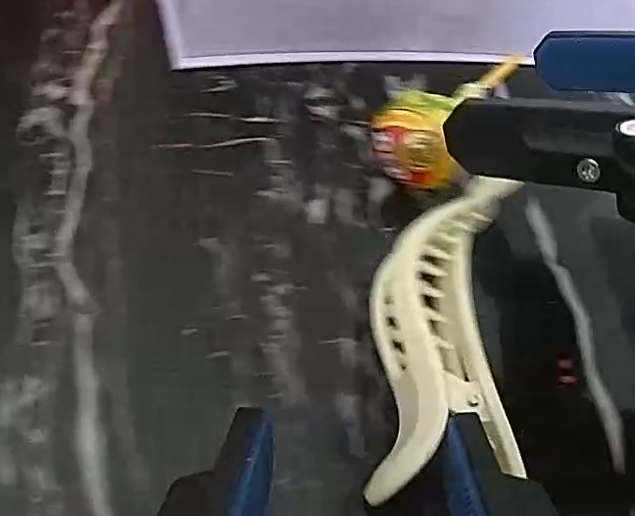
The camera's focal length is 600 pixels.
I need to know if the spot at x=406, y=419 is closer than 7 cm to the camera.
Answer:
no
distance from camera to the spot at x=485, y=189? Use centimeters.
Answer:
17
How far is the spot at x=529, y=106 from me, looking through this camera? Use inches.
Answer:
5
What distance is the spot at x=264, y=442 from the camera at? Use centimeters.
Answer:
11
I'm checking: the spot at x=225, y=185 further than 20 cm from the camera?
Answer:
no
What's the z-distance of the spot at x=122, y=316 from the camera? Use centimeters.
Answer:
14
